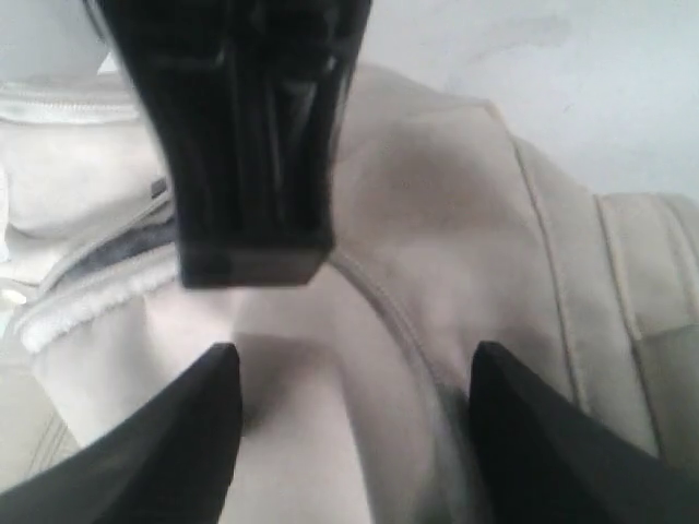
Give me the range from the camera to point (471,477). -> 115mm.
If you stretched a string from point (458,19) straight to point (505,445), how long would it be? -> 364mm.
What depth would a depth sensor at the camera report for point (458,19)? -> 398mm.
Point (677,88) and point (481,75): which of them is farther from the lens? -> Point (481,75).
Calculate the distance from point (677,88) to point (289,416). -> 296mm.
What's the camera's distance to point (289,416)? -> 122mm.
